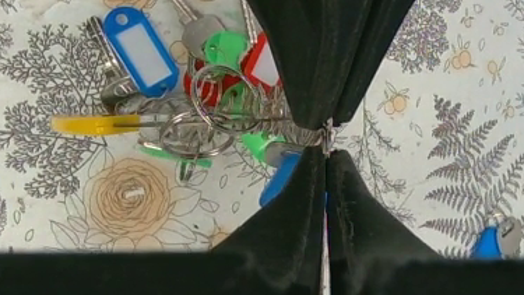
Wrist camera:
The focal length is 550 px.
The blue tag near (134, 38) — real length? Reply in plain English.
My estimate is 0.048 meters.
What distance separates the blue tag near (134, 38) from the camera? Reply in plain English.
Roughly 0.271 meters.
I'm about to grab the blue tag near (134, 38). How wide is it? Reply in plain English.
About 0.021 meters across.
